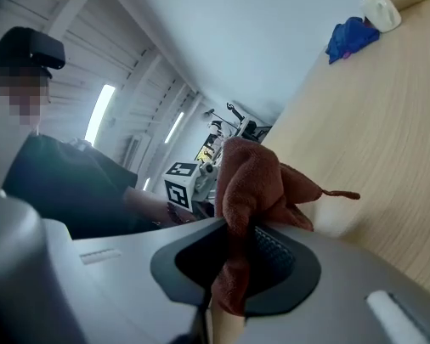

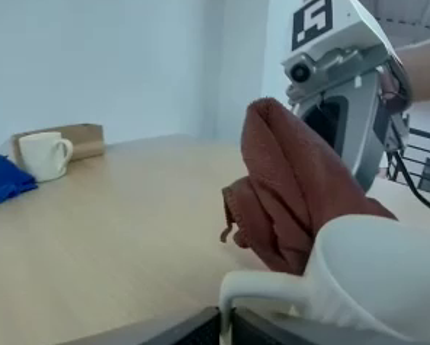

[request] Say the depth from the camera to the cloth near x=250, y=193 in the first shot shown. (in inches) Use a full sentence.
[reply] The cloth near x=250, y=193 in the first shot shown sits about 3.4 inches away.
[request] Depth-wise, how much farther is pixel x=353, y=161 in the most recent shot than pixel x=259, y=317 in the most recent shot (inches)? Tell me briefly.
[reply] 1.4 inches behind.
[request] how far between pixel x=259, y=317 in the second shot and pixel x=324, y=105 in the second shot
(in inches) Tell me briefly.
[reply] The distance is about 6.5 inches.
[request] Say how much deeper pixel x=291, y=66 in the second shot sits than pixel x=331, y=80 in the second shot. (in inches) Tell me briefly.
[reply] Just about 1.0 inches.
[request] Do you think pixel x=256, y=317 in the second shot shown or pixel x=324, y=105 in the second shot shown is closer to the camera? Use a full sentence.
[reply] Pixel x=256, y=317 in the second shot shown is the nearer one.
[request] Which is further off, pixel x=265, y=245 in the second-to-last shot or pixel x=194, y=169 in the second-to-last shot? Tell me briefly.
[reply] Probably pixel x=194, y=169 in the second-to-last shot.
